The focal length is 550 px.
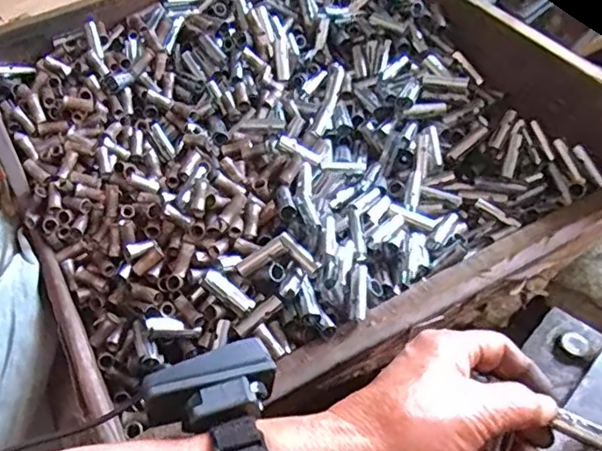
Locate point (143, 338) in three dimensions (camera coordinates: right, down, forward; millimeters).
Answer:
(-108, 77, 368)

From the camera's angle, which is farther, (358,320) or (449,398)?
(358,320)

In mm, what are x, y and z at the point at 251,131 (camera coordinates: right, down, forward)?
(-44, -81, 472)

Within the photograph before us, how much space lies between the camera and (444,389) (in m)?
0.30

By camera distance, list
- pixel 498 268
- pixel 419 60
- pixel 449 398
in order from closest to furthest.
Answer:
1. pixel 449 398
2. pixel 498 268
3. pixel 419 60

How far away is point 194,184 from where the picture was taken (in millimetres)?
407

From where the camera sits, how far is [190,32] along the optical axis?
520 millimetres

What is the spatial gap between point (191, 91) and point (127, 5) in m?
0.11

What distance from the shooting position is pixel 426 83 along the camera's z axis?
515mm

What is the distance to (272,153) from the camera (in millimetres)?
451

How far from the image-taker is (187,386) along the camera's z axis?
0.920 feet

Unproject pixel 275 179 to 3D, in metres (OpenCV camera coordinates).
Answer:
(-0.022, -0.037, 0.443)

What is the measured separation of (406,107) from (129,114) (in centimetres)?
24.7

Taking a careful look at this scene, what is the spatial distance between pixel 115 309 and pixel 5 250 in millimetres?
100

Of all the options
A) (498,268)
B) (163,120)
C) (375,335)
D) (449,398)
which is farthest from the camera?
(163,120)

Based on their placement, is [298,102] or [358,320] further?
[298,102]

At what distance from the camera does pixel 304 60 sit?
0.54 m

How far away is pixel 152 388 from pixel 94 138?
0.27m

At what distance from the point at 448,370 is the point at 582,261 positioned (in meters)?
0.23

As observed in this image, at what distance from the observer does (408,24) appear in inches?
21.37

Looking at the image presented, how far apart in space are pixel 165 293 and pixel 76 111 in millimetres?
182

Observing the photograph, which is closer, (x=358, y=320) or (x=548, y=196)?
(x=358, y=320)

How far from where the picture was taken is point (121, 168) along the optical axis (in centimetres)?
43.6
